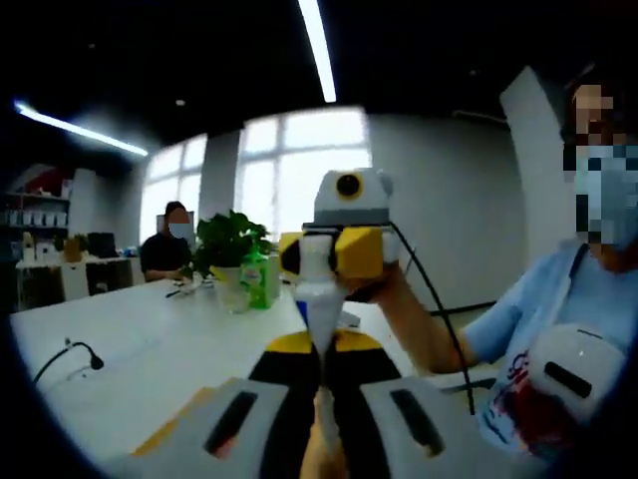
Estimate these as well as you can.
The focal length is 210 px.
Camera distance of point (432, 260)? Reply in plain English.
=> In this image, the depth of point (432, 260) is roughly 2.24 m.
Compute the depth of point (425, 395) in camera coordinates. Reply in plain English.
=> Point (425, 395) lies at roughly 0.04 m from the camera.
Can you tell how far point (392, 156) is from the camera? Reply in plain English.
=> Point (392, 156) sits 2.30 m from the camera.
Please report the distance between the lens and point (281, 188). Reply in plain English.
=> Seen from the camera, point (281, 188) lies at a depth of 2.48 m.
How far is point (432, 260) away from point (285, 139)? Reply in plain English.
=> The distance of point (432, 260) from point (285, 139) is about 2.40 m.
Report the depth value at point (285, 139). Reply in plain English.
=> The picture puts point (285, 139) at a depth of 2.49 m.
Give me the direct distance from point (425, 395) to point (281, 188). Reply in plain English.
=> The direct distance between point (425, 395) and point (281, 188) works out to 2.59 m.
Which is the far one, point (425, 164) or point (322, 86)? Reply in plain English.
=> Seen from the camera, of point (425, 164) and point (322, 86) the further one is point (425, 164).
